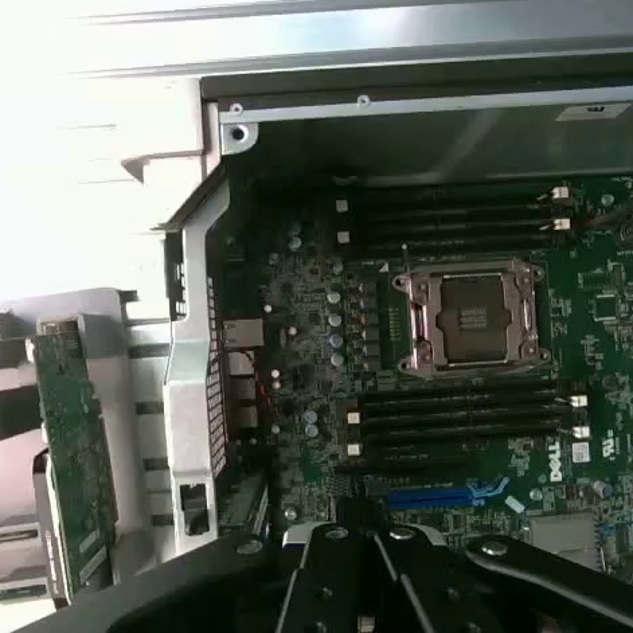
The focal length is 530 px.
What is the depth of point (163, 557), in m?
0.364
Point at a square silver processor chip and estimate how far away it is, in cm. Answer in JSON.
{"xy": [473, 316], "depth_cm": 35.1}
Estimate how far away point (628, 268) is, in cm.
35.6
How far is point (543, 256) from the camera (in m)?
0.354
